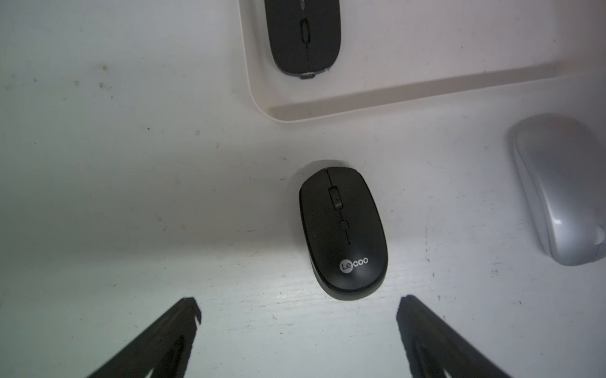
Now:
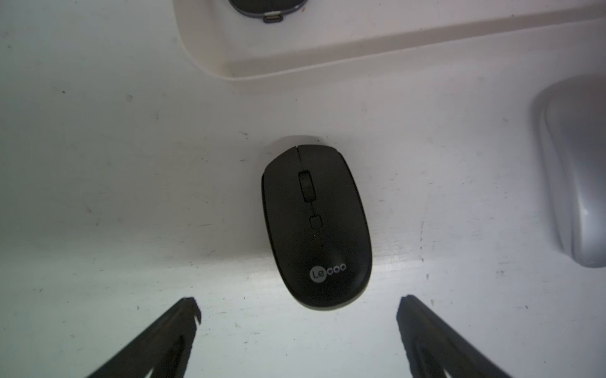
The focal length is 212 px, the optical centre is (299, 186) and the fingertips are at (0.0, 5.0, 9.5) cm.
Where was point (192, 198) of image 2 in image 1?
[241, 209]
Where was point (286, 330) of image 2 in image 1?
[316, 321]
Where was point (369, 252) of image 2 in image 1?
[385, 251]
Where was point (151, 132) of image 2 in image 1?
[212, 157]
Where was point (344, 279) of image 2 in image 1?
[366, 271]
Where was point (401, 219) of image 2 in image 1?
[409, 225]
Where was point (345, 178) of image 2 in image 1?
[364, 192]
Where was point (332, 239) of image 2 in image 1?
[357, 239]
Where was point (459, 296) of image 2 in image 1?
[461, 292]
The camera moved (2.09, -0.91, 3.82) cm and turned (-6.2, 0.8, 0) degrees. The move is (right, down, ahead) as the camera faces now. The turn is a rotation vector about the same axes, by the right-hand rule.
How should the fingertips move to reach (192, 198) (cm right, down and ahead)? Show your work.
In image 1: (241, 209)
Lens distortion: small
Without the rotation = (241, 209) rotated by (6.2, -0.8, 0) degrees = (238, 186)
Disparity in x = 238 − 192 = 46 px
Pixels from centre = 238 − 299 = -61 px
Depth = (focal length × move right − pixels from centre × move ahead) / disparity = (212 × 2.09 − (-61) × 3.82) / 46 = (443.08 − (-233.02)) / 46 = 676.1 / 46 = 14.7 cm
Right of the camera = (x − centre x) × depth / focal length = (192 − 299) × 14.7 / 212 = -7.4 cm
Down from the camera = (y − centre y) × depth / focal length = (198 − 186) × 14.7 / 212 = 0.8 cm
Offset = (right, down, depth) − fingertips = (-7.4, 0.8, 14.7) − (0.0, 5.0, 9.5) = (-7.4, -4.2, 5.2) cm
Is that point where the fingertips would close? no
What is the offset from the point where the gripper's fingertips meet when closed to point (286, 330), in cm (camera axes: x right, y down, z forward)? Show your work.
In image 1: (316, 321)
Lens distortion: small
Without the rotation = (316, 321) rotated by (6.2, -0.8, 0) degrees = (312, 291)
Disparity in y = 291 − 330 = -39 px
Pixels from centre = 291 − 186 = 105 px
Depth = (focal length × move down − pixels from centre × move ahead) / disparity = (212 × (-0.91) − 105 × 3.82) / (-39) = (-192.92 − 401.1) / (-39) = -594.02 / (-39) = 15.2 cm
Right of the camera ≈ -0.9 cm
Down from the camera ≈ 9.7 cm
Offset = (right, down, depth) − fingertips = (-0.9, 9.7, 15.2) − (0.0, 5.0, 9.5) = (-0.9, 4.7, 5.7) cm
Is that point where the fingertips would close? no
